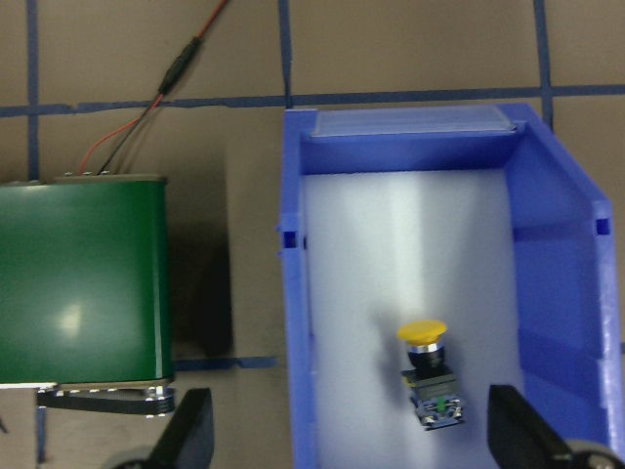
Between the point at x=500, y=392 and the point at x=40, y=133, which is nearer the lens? point at x=500, y=392
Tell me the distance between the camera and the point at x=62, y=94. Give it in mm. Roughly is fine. 421
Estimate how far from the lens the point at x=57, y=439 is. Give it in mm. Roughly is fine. 411
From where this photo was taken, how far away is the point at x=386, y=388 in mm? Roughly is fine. 383
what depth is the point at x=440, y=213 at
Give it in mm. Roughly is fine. 391
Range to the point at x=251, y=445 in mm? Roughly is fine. 410
